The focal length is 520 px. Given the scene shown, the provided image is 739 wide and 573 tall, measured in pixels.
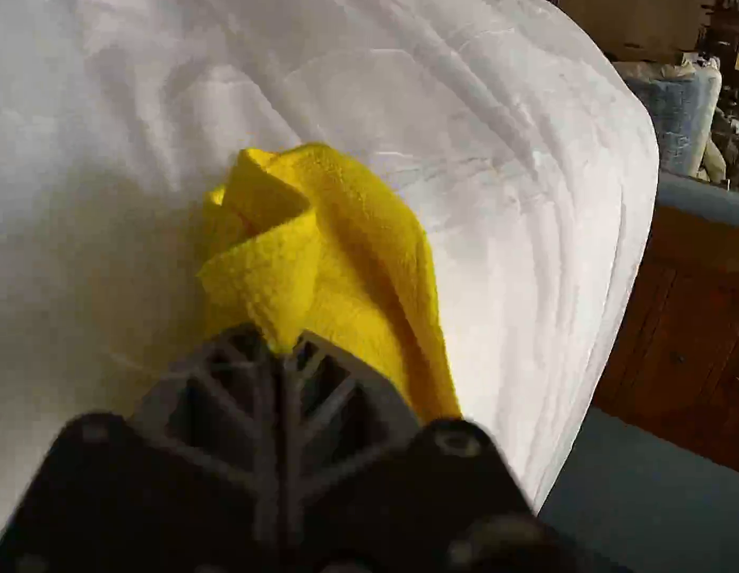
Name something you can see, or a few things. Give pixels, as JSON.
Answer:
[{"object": "little", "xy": [280, 338]}]

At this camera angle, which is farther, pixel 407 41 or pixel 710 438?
pixel 710 438

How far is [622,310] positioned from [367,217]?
0.659 metres

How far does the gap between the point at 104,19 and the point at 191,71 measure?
5.4 cm

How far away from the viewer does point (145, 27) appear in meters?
0.235

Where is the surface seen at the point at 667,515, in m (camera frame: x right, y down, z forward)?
(1.270, 0.984, 2.254)

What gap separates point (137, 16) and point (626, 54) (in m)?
4.467

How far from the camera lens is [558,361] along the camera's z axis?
39.5 centimetres

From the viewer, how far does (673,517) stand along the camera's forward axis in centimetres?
223.4

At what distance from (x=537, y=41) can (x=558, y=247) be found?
332 millimetres

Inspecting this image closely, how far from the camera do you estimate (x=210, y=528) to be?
0.064m

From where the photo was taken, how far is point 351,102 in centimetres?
27.0

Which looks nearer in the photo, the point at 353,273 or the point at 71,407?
the point at 71,407

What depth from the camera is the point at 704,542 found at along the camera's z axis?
2.188 metres

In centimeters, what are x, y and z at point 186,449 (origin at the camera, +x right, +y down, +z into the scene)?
(-2.6, 2.5, 7.6)

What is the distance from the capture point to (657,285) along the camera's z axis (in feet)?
5.288

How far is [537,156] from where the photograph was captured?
0.352 meters

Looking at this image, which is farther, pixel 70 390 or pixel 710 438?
pixel 710 438
